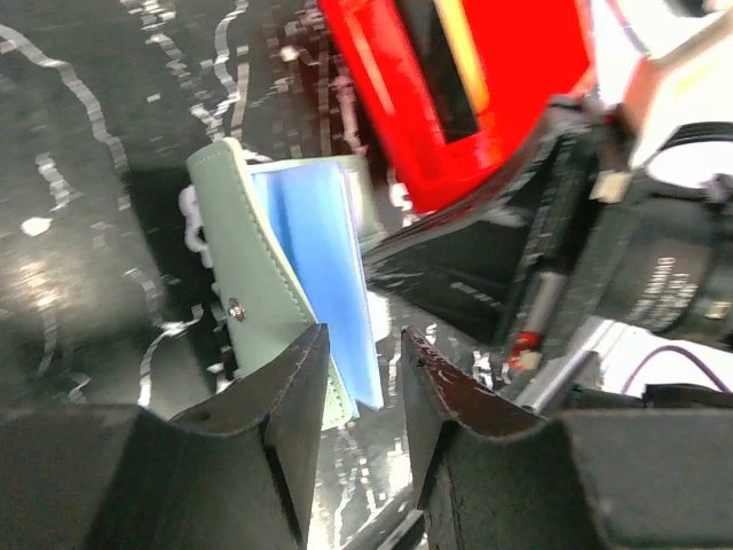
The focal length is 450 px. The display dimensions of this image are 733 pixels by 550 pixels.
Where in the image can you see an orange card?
[460,47]

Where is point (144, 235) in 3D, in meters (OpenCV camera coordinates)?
(-0.084, -0.017, 0.168)

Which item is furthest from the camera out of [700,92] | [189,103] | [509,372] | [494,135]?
[509,372]

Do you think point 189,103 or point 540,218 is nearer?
point 540,218

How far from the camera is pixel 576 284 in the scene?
158 mm

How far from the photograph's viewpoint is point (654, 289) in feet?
0.52

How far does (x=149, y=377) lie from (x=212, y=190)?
0.08m

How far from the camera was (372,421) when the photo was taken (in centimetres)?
25.9

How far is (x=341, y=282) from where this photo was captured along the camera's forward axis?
15.2cm

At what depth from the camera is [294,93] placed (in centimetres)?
21.9

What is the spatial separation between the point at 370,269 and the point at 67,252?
0.12 meters

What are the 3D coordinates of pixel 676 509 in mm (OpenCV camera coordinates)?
(21, 15, 30)

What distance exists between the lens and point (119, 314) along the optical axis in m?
0.16

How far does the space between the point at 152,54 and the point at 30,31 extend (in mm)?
38

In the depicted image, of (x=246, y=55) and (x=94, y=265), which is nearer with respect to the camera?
(x=94, y=265)

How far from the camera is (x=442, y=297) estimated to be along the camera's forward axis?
0.671 feet

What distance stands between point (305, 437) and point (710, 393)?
0.42 metres

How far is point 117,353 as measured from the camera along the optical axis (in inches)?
6.35
